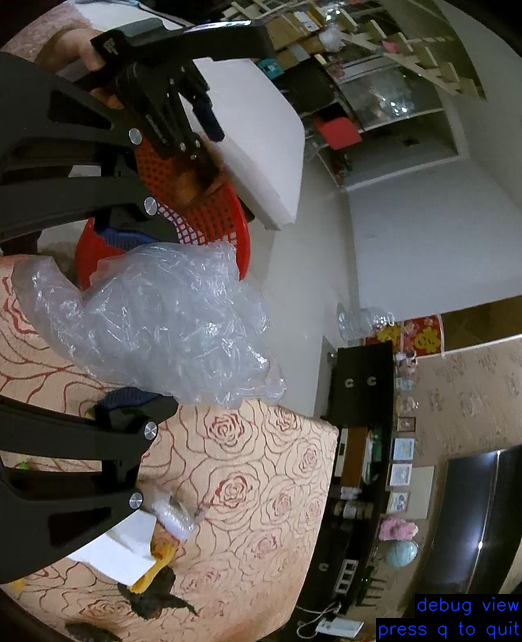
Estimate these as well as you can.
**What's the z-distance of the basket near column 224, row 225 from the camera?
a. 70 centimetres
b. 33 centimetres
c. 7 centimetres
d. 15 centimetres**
b

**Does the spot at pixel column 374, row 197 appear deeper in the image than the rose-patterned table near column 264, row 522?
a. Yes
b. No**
a

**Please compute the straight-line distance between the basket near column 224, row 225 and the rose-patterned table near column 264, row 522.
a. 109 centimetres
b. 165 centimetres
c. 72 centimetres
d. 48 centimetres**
d

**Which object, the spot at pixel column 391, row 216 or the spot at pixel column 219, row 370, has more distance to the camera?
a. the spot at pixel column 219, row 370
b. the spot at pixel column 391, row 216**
b

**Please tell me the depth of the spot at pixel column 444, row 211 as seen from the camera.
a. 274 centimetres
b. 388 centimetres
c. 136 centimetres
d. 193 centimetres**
d

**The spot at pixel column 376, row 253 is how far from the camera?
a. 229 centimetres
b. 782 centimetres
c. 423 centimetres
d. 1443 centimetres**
a

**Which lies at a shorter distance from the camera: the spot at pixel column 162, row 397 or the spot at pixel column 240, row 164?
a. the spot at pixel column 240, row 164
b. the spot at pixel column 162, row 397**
b

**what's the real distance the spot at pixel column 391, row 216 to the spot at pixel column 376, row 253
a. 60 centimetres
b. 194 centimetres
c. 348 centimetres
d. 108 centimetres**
a

